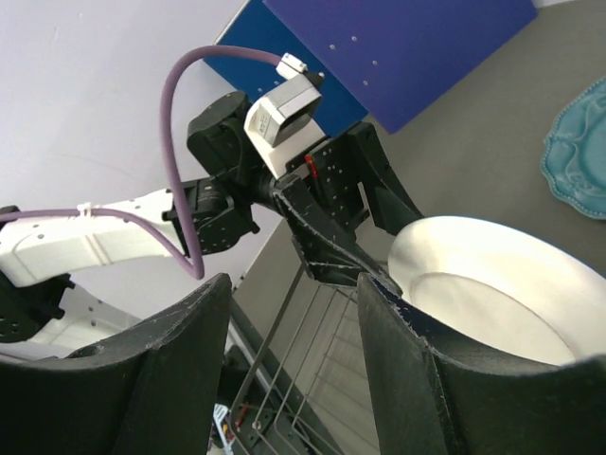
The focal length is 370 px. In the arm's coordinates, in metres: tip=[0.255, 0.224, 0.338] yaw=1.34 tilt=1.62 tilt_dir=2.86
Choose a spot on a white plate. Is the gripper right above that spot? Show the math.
White plate: pixel (495, 283)
Spot straight below the gripper: (549, 442)
Error right in the picture ≈ 0.043 m (measured in the arm's xy plane; from this camera angle, the point appears left of the landing spot)
Error up in the picture ≈ 0.056 m
Picture right, in the arm's axes = (cos(yaw), sin(yaw)) = (cos(1.34), sin(1.34)) = (0.229, 0.973)
Picture up, in the arm's axes = (-sin(yaw), cos(yaw)) = (-0.973, 0.229)
Move = error right × picture right + error up × picture up = 0.043 × (0.229, 0.973) + 0.056 × (-0.973, 0.229) = (-0.045, 0.055) m
Goal = tip + move = (0.255, 0.224) + (-0.045, 0.055) = (0.210, 0.279) m
Distance to move = √((-0.045)² + 0.055²) = 0.071 m
Lined up (within 0.02 m)? 0.071 ≥ 0.02, so no
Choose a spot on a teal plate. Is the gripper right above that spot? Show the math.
Teal plate: pixel (573, 163)
Spot straight below the gripper: (549, 442)
Error right in the picture ≈ 0.145 m
Error up in the picture ≈ 0.246 m
Picture right, in the arm's axes = (cos(yaw), sin(yaw)) = (cos(1.34), sin(1.34)) = (0.229, 0.973)
Picture up, in the arm's axes = (-sin(yaw), cos(yaw)) = (-0.973, 0.229)
Move = error right × picture right + error up × picture up = 0.145 × (0.229, 0.973) + 0.246 × (-0.973, 0.229) = (-0.206, 0.197) m
Goal = tip + move = (0.255, 0.224) + (-0.206, 0.197) = (0.049, 0.421) m
Distance to move = √((-0.206)² + 0.197²) = 0.285 m
Lined up (within 0.02 m)? 0.285 ≥ 0.02, so no
